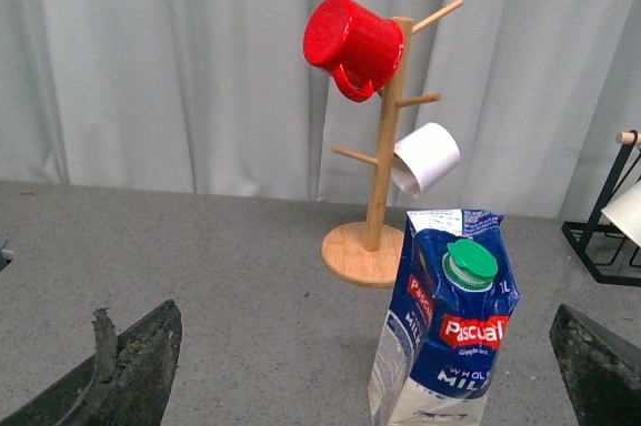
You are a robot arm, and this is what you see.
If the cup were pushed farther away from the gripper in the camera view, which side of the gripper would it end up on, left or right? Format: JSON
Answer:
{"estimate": "right"}
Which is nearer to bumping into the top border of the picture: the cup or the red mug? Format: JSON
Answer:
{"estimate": "the red mug"}
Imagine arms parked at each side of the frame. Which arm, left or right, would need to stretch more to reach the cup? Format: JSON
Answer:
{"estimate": "left"}
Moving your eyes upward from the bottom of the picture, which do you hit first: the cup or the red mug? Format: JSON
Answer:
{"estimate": "the cup"}
